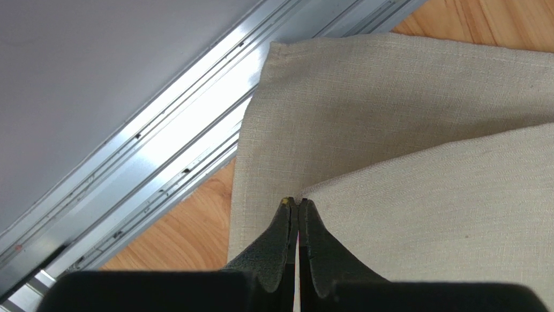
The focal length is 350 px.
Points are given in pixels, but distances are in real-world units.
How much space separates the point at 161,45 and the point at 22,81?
3.83 inches

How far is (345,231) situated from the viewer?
22.3cm

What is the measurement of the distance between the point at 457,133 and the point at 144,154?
215mm

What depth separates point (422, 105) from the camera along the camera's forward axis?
207 mm

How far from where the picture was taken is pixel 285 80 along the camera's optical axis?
20.9 cm

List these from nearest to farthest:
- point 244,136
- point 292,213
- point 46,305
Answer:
point 46,305 → point 292,213 → point 244,136

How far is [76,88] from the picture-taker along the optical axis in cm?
24.9

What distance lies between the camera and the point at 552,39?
19.5cm

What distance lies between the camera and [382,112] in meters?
0.209

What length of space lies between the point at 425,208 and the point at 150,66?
21.0 centimetres

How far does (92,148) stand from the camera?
0.866 ft

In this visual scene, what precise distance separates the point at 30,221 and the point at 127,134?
4.33 inches

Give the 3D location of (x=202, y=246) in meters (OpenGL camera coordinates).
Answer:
(-0.050, -0.061, -0.238)

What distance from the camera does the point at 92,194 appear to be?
0.271 metres

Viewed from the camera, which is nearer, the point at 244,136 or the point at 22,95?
the point at 244,136

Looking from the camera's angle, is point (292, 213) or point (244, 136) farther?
point (244, 136)

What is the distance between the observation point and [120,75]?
248mm

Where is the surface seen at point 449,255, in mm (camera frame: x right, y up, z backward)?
(120, -69, -232)

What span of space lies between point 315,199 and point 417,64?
0.333 feet

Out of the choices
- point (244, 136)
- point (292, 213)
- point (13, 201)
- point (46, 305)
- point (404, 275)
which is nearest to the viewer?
point (46, 305)

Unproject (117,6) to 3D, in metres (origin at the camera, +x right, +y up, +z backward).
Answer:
(-0.103, 0.097, -0.234)

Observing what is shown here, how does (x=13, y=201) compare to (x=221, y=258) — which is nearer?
(x=221, y=258)

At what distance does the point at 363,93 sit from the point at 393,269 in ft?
0.404
